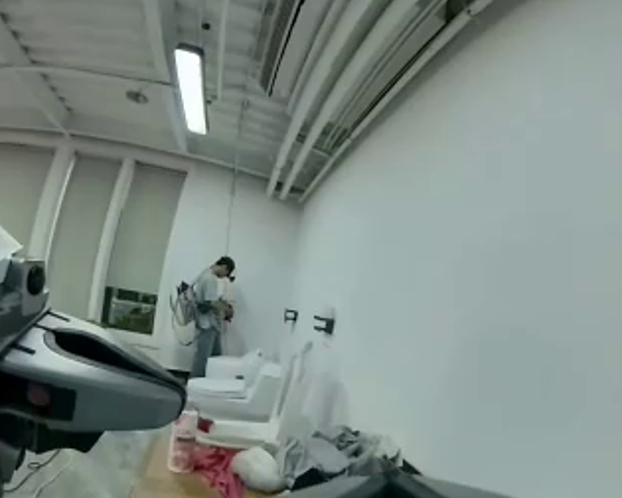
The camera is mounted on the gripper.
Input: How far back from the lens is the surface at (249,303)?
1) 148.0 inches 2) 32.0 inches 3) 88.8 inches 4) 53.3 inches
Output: 1) 148.0 inches
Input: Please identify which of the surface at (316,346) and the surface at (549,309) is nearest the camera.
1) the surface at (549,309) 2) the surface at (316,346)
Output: 1) the surface at (549,309)
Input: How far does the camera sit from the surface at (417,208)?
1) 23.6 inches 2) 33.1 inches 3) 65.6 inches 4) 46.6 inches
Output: 4) 46.6 inches
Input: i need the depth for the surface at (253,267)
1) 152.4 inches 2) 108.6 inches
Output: 1) 152.4 inches
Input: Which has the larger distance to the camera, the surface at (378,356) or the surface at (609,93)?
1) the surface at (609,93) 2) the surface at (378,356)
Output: 2) the surface at (378,356)
